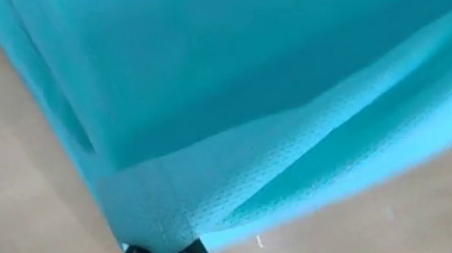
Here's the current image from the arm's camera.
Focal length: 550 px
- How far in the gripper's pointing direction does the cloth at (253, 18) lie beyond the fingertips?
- 10.6 centimeters
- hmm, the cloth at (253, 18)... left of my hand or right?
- right
